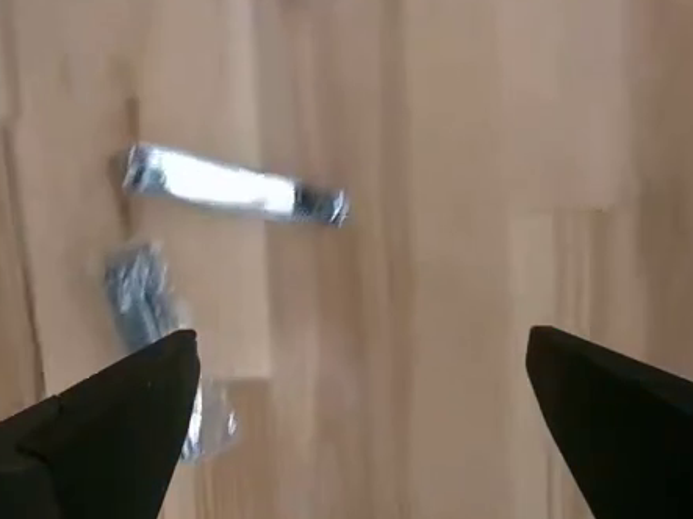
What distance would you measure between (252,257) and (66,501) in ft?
0.42

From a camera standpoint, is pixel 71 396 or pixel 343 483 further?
pixel 343 483

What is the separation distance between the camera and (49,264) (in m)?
0.18

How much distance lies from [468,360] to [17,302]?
0.17m

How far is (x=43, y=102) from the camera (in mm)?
181

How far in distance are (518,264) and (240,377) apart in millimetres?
109

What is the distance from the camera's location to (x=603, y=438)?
0.09 m

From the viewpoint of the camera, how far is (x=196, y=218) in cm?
18.3

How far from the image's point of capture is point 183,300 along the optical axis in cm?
18.4

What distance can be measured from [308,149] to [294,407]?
94 millimetres

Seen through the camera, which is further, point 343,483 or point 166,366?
point 343,483

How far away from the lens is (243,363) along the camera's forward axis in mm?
185

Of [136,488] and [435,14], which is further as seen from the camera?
[435,14]

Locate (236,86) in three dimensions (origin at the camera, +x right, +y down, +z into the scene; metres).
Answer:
(-0.040, -0.062, 0.181)

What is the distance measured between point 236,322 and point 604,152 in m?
0.14

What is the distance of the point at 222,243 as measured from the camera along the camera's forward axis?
0.602 feet

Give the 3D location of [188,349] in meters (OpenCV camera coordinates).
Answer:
(-0.031, 0.018, 0.099)

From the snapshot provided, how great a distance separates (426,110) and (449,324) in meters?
0.08

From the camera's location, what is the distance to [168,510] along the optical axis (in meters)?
0.19

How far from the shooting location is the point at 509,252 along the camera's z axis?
184mm

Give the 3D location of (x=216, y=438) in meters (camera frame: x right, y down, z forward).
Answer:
(-0.048, 0.066, 0.185)
